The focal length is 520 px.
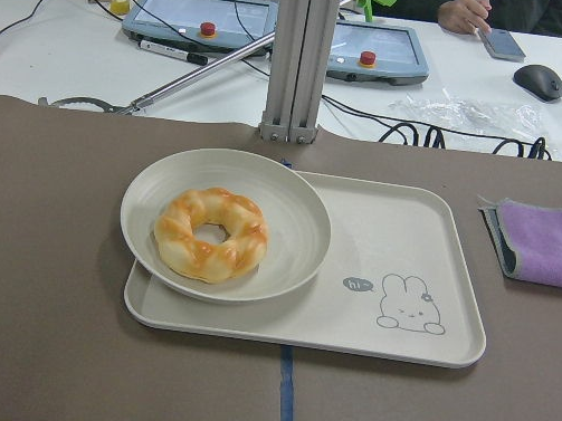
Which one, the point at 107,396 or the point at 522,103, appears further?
the point at 522,103

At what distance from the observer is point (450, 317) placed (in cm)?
47.2

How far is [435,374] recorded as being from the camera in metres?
0.429

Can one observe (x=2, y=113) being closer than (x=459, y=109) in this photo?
Yes

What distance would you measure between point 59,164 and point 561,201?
0.578 m

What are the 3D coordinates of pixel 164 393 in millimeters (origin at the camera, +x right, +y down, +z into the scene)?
(-86, 136, 386)

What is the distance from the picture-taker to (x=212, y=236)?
48.7 centimetres

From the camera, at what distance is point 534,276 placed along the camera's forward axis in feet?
1.662

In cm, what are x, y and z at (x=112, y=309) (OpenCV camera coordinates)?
(-14.1, 8.3, 43.2)

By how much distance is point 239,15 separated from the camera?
3.573 ft

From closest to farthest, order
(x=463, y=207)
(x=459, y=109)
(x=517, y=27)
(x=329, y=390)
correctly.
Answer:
(x=329, y=390) → (x=463, y=207) → (x=459, y=109) → (x=517, y=27)

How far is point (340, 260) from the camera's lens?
1.661 feet

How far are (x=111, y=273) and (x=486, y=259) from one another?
0.367 metres

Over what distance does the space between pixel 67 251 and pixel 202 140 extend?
22.2 cm

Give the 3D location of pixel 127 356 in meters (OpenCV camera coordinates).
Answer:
(-0.119, 0.114, 0.403)

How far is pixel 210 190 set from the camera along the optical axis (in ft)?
1.640

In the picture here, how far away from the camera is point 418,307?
47.6 cm

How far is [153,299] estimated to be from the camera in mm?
442

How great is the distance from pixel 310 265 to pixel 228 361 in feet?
0.388

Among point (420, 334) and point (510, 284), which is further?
point (510, 284)

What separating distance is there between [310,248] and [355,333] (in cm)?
9.4

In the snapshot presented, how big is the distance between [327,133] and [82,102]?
0.419 meters

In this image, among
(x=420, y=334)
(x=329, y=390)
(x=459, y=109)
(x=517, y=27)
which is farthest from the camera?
(x=517, y=27)
